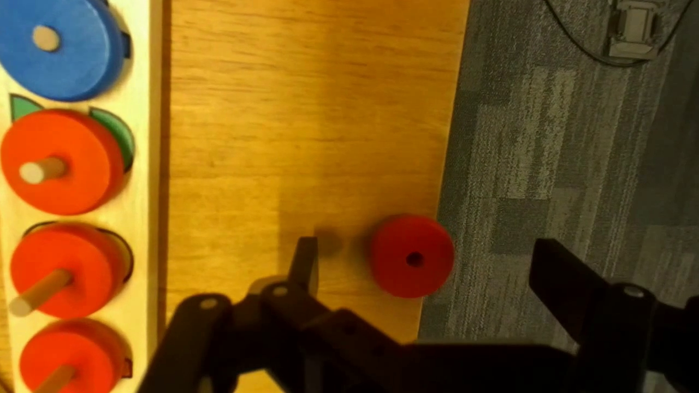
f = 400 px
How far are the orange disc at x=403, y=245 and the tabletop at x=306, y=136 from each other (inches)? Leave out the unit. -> 2.4
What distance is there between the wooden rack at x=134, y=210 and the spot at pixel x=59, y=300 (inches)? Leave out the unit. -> 1.7
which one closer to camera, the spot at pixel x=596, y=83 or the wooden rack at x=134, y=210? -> wooden rack at x=134, y=210
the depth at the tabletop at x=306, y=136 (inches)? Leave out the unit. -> 6.4
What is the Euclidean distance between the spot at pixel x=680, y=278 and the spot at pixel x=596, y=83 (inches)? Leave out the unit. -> 27.0
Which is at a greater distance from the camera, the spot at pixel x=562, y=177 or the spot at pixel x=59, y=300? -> spot at pixel x=562, y=177
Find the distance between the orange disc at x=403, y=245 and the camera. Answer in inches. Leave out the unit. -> 6.5
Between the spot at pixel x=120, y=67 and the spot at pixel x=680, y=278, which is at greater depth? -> spot at pixel x=680, y=278
